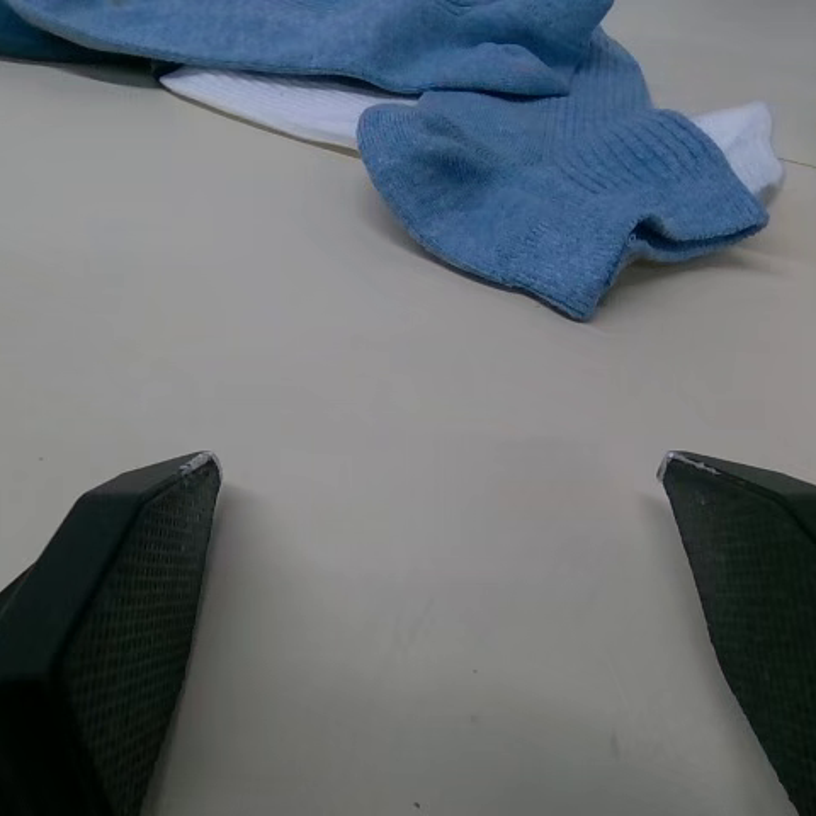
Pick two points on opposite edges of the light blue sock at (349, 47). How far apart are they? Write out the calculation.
Real size ≈ 17.6 cm
Opposite edges: (94, 47), (585, 47)
Apparent size = 585 − 94 = 491 px
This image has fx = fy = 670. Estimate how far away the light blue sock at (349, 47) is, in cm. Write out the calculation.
Distance from the camera = focal length × real size ÷ apparent size = 670 × 17.6 ÷ 491 = 24.0 cm
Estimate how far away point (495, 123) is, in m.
0.201
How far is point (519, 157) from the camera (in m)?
0.182
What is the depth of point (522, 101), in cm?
22.6
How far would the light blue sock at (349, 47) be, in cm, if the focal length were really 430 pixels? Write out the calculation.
Distance from the camera = focal length × real size ÷ apparent size = 430 × 17.6 ÷ 491 = 15.4 cm
